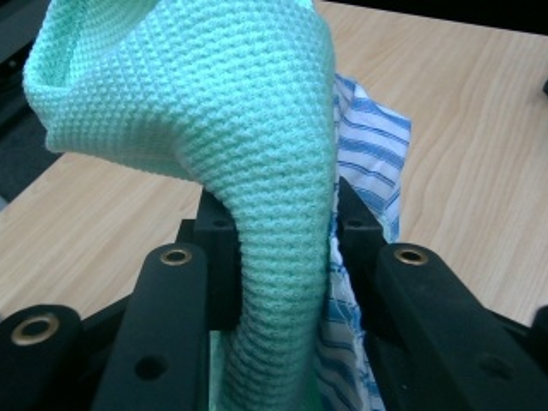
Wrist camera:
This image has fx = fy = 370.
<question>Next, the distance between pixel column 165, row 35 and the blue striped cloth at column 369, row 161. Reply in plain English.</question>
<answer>It comes to 3 in.</answer>
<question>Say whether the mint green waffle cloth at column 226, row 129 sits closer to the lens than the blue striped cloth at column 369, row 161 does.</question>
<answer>Yes</answer>
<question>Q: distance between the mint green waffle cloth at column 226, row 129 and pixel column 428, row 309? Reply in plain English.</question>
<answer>2 in</answer>
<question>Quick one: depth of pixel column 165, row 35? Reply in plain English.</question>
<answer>It's about 3 in away.</answer>
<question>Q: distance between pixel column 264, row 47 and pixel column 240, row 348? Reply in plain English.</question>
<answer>Looks like 3 in.</answer>
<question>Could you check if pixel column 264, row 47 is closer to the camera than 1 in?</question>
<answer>No</answer>
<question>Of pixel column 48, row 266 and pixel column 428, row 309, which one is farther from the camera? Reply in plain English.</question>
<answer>That would be pixel column 48, row 266.</answer>
